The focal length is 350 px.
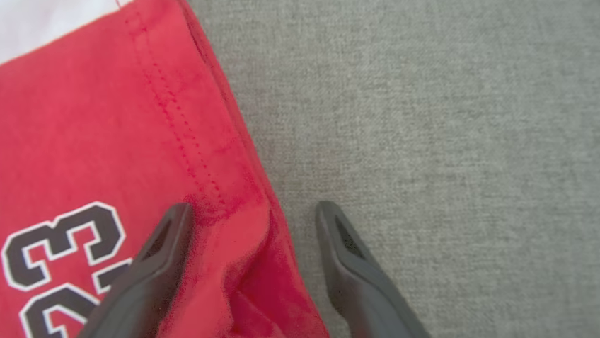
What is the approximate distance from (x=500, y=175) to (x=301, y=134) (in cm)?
5.5

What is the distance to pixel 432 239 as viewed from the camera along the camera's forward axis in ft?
0.305

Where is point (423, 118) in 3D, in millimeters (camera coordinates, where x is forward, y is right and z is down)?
(103, 34, -14)

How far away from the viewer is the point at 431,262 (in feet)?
0.300

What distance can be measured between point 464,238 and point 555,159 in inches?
1.33

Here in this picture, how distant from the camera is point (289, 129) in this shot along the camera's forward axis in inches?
4.03

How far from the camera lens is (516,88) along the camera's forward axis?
10.6 cm

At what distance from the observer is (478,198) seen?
0.096m

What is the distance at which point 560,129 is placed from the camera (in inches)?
4.02

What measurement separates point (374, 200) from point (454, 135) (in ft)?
0.095

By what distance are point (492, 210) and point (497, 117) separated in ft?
0.088

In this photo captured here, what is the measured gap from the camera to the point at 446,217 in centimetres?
9.4

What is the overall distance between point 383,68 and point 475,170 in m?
0.039

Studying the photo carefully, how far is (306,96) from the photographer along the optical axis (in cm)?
10.5

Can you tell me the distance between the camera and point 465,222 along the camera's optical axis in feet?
0.308

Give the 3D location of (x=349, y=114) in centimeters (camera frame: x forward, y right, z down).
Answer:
(10.3, 1.4, -1.5)

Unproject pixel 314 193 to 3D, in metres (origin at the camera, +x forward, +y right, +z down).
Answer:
(0.098, 0.004, 0.007)
